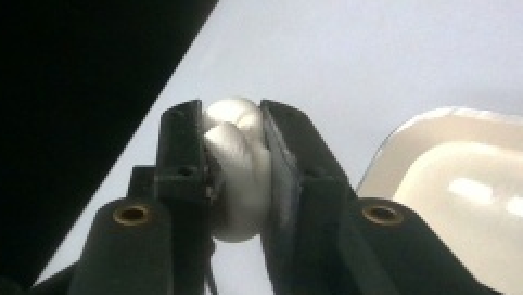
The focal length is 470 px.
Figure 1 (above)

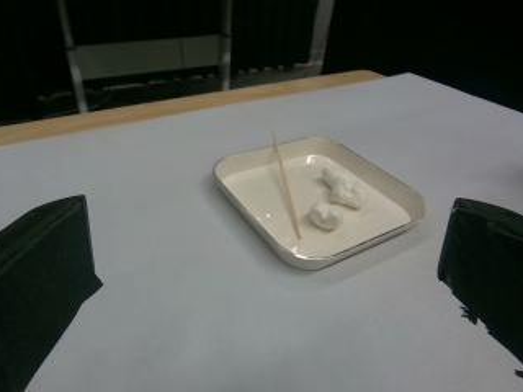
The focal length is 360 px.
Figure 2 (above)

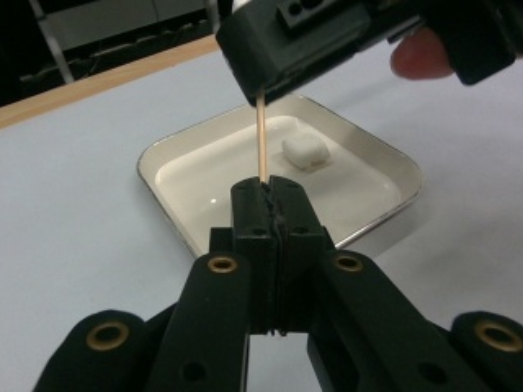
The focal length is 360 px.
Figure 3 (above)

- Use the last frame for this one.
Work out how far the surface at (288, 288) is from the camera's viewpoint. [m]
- Roughly 0.081 m
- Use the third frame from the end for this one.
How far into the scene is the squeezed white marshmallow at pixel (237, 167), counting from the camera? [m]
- Roughly 0.093 m
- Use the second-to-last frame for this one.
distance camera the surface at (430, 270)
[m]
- Roughly 0.276 m
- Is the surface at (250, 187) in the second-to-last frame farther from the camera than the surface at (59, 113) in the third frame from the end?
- No
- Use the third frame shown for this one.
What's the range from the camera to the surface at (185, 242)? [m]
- Roughly 0.196 m
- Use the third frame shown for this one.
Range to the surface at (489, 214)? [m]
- Roughly 0.226 m
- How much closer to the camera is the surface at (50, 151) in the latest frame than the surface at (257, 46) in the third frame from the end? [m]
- 0.117 m
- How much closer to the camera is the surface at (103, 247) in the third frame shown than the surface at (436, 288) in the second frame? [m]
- 0.044 m
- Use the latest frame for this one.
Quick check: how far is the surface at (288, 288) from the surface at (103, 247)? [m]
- Roughly 0.174 m
